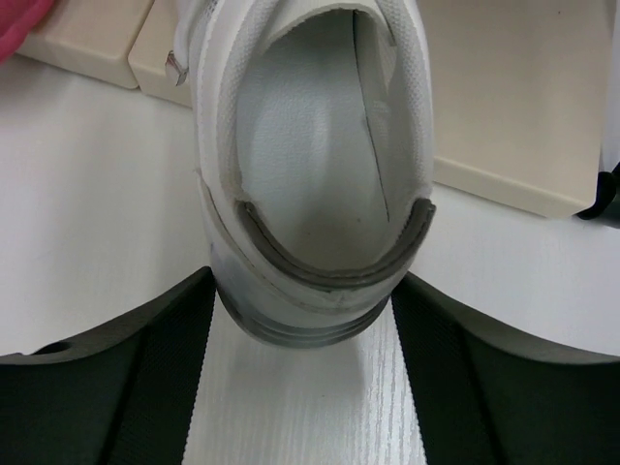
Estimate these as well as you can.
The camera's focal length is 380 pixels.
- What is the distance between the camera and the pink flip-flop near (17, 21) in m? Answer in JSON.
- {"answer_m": 0.153}
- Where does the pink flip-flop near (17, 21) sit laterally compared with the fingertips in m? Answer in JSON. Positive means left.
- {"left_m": 0.115}
